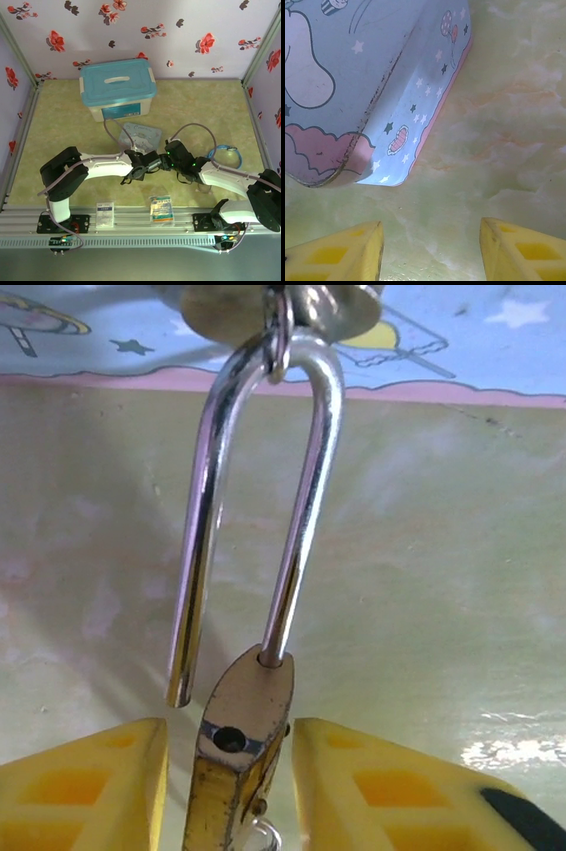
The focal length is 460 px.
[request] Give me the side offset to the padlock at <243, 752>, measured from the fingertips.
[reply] Right by 0.2 cm
